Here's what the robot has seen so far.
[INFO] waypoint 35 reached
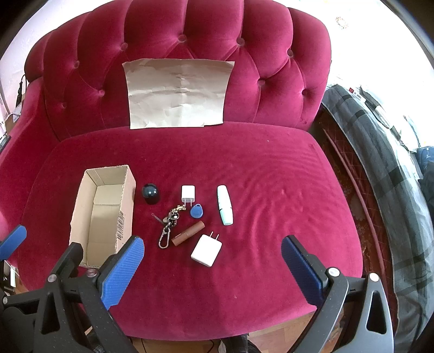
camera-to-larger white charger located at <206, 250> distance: 290 mm
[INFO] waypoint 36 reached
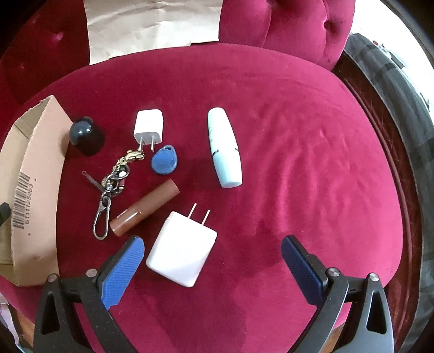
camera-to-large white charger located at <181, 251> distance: 116 mm
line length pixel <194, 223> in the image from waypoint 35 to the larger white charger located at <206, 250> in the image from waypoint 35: 69 mm
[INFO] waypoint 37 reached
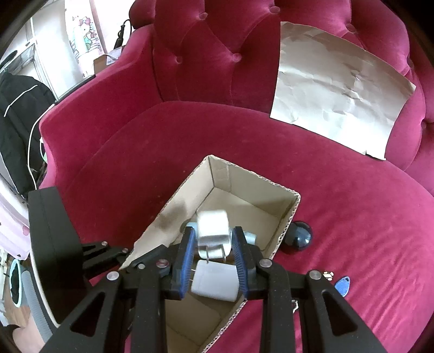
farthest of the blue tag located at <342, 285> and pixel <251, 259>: the blue tag located at <342, 285>
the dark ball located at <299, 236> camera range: 165 mm
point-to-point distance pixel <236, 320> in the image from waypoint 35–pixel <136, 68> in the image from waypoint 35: 637 mm
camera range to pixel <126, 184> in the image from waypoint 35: 300 mm
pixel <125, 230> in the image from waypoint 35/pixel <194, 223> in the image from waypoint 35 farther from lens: pixel <194, 223> in the image from waypoint 35
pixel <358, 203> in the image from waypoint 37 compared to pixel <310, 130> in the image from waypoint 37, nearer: pixel <358, 203> in the image from waypoint 37
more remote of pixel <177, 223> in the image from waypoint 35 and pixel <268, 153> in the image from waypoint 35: pixel <268, 153> in the image from waypoint 35
